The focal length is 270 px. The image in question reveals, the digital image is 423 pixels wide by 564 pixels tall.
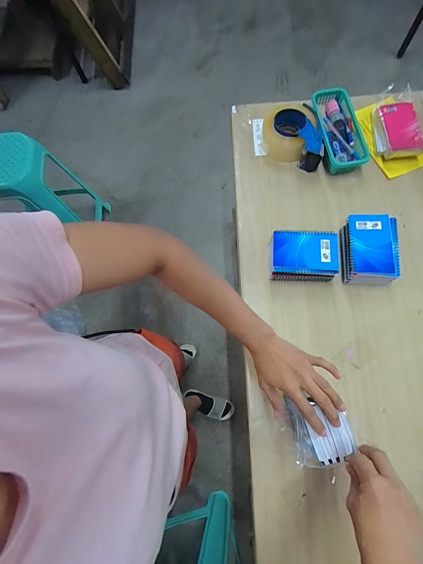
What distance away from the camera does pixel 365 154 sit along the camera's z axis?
653 mm

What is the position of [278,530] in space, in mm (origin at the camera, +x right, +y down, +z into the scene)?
(125, 461, 463)

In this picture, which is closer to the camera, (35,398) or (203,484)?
(35,398)

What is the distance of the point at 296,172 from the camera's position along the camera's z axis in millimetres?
690

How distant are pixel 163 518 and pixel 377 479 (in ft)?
0.749

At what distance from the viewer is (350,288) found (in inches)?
22.56

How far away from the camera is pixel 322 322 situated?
55.3 cm

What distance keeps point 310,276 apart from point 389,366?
0.806ft

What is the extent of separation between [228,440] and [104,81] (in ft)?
9.364

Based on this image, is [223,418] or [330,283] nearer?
[330,283]

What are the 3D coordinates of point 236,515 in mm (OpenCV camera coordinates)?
(122, 1143, 1228)

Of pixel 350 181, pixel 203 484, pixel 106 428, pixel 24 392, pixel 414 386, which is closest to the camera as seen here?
pixel 24 392

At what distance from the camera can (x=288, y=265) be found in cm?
54.3

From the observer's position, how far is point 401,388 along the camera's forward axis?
52.2cm

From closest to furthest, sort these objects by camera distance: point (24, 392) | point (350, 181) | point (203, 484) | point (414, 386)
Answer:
point (24, 392)
point (414, 386)
point (350, 181)
point (203, 484)

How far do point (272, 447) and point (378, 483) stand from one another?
25.0 cm

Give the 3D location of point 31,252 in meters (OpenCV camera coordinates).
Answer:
(-0.137, -0.022, 0.205)

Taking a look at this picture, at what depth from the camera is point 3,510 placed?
0.144 metres

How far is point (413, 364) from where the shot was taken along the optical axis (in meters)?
0.537

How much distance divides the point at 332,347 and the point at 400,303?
17.9cm

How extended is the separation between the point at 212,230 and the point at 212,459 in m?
1.294

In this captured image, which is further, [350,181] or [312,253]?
[350,181]

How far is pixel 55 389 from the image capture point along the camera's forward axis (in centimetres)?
18.1
